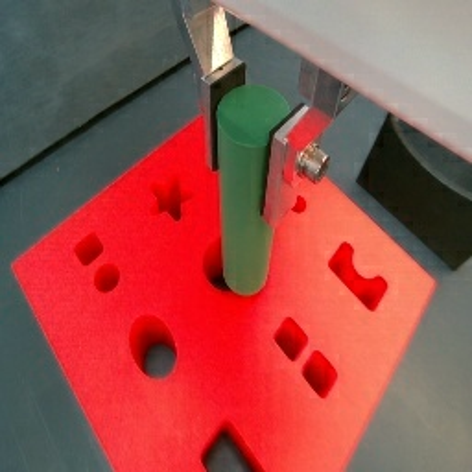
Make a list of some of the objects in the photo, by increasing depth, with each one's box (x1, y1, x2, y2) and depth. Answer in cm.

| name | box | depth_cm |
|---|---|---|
| red board with holes | [15, 120, 435, 472] | 20.4 |
| black block | [358, 116, 472, 269] | 26.8 |

